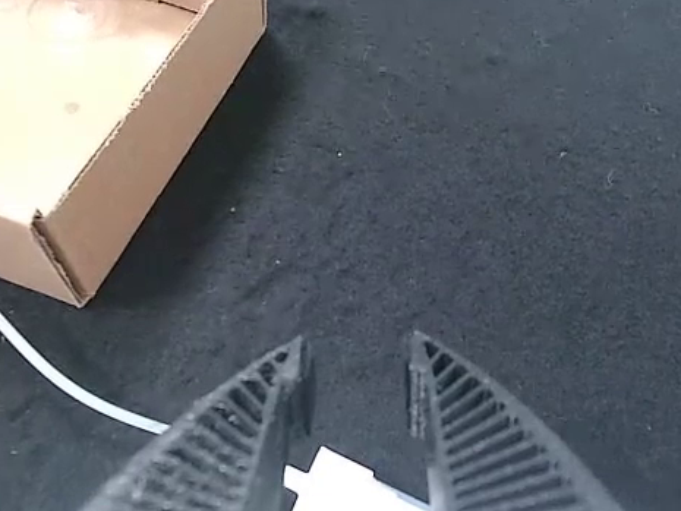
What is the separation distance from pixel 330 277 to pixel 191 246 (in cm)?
6.0

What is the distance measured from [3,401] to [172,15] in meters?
0.21

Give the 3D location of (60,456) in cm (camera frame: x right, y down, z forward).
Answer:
(-9.9, 7.1, 24.3)

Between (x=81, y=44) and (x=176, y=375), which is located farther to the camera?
(x=81, y=44)

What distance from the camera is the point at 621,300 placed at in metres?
0.28

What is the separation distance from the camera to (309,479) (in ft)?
0.74

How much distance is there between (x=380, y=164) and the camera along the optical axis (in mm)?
307

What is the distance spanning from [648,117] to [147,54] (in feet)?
0.83

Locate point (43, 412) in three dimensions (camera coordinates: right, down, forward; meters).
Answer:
(-0.109, 0.057, 0.250)

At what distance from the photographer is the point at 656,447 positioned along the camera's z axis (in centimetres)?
25.1

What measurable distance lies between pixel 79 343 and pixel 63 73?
14.8 cm

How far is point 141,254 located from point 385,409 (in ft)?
0.39

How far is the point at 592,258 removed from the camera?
28.7 centimetres

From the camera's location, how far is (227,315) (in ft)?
0.89

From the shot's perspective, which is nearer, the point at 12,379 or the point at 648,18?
the point at 12,379

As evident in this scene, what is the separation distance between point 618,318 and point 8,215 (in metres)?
0.23

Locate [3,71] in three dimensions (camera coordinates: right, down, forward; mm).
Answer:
(-166, -91, 336)

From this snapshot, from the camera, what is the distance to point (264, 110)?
0.32 metres

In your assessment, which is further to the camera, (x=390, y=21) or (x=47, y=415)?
(x=390, y=21)

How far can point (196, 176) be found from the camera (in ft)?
0.98

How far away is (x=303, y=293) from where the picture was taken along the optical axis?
10.90 inches
